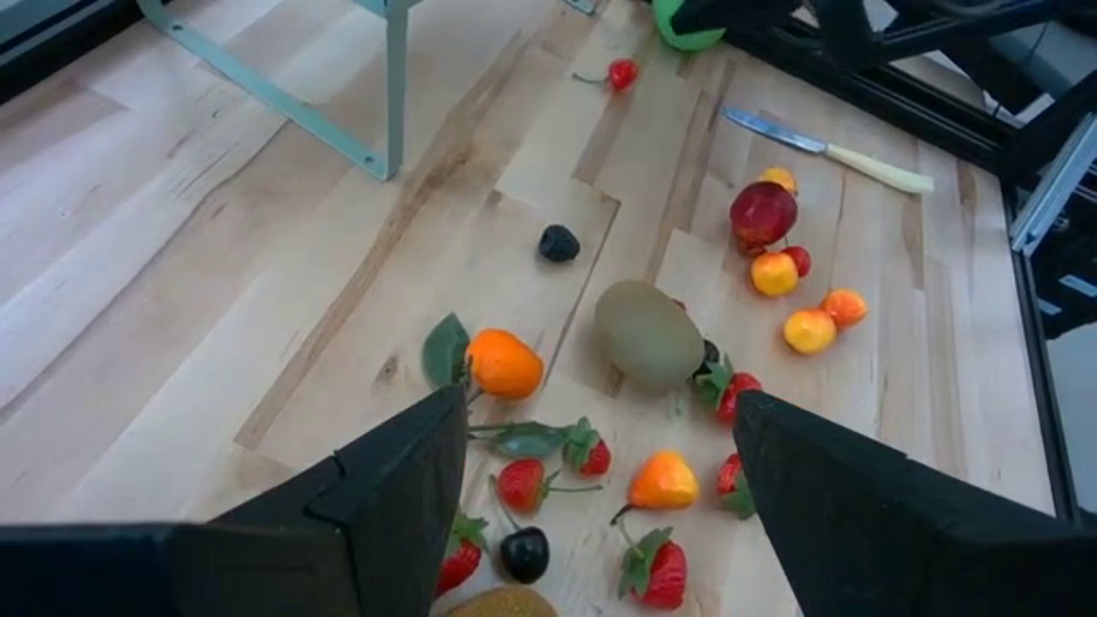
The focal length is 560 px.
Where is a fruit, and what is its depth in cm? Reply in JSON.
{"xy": [652, 335], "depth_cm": 31.9}
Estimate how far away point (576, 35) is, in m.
0.509
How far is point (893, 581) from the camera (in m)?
0.065
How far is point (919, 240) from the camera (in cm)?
49.3
